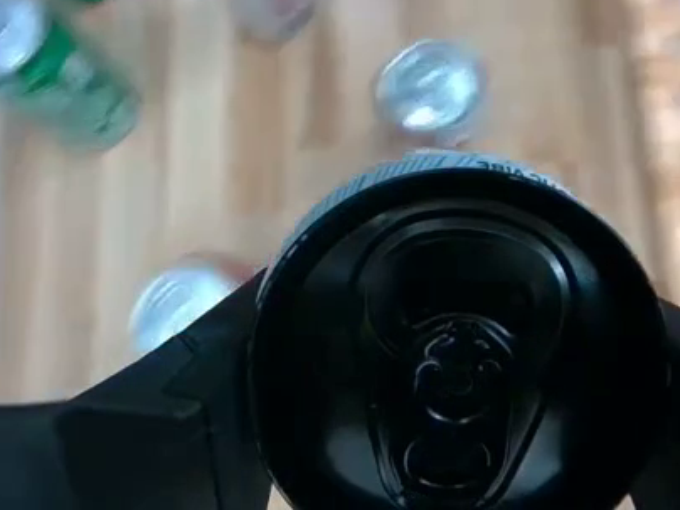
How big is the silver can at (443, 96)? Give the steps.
True span ~ 5.7 cm
Edge pixels: (381, 74), (479, 109)
Span in pixels = sqrt((479 - 381)**2 + (109 - 74)**2) = 104 px
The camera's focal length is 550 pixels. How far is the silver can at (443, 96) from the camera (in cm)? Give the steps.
Distance from the camera = focal length * true span / span in pixels = 550 * 5.7 / 104 = 30.1 cm
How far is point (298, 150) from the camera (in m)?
0.413
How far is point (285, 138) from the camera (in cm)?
41.4
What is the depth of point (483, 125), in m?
0.423
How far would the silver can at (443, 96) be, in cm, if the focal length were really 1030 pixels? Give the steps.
Distance from the camera = focal length * true span / span in pixels = 1030 * 5.7 / 104 = 56.5 cm
